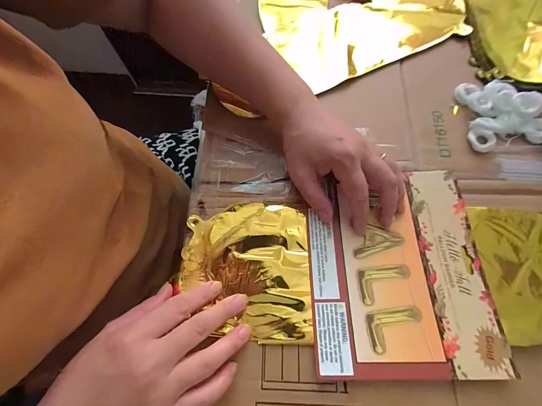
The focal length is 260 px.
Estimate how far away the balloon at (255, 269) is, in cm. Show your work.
Edges: (259, 203), (259, 343)
Actual span ≈ 13.9 cm
Span in the image = 343 − 203 = 140 px
Depth = focal length × actual span ÷ span in the image = 260 × 13.9 ÷ 140 = 25.8 cm
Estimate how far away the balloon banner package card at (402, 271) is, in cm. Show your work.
Edges: (315, 346), (510, 347)
Actual span ≈ 18.9 cm
Span in the image = √((510 − 315)² + (347 − 346)²) = 195 px
Depth = focal length × actual span ÷ span in the image = 260 × 18.9 ÷ 195 = 25.2 cm
